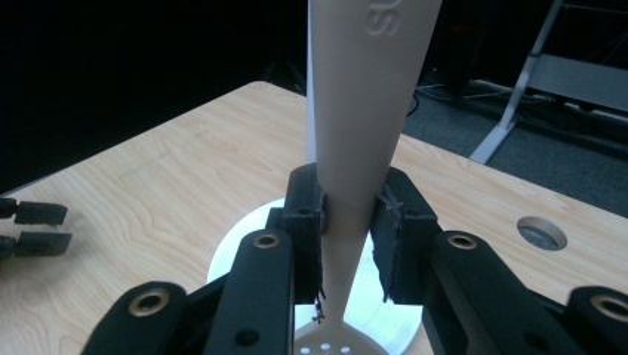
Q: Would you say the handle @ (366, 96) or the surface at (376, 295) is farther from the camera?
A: The surface at (376, 295).
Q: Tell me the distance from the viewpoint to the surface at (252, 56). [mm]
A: About 1553 mm.
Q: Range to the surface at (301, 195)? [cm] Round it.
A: About 9 cm.
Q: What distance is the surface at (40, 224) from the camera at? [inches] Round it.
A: About 13 in.
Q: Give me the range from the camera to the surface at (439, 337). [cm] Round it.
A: About 7 cm.
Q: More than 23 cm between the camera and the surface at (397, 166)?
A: Yes.
